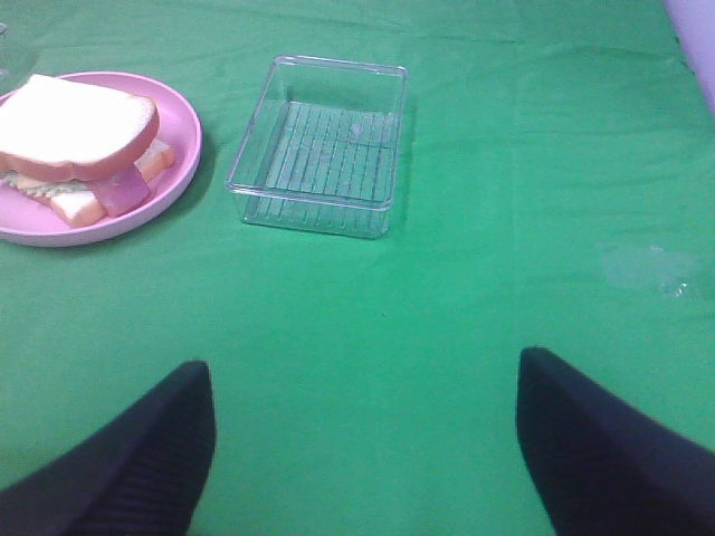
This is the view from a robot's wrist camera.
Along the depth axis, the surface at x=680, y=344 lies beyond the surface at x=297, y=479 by 74 millimetres.
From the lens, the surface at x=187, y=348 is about 394 millimetres away.
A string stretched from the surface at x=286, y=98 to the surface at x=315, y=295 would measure 248 millimetres.
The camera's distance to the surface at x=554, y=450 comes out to 102 millimetres.
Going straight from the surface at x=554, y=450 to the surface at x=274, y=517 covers 271 millimetres.
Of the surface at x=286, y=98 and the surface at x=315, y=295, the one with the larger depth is the surface at x=286, y=98.
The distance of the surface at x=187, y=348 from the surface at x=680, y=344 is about 360 millimetres.
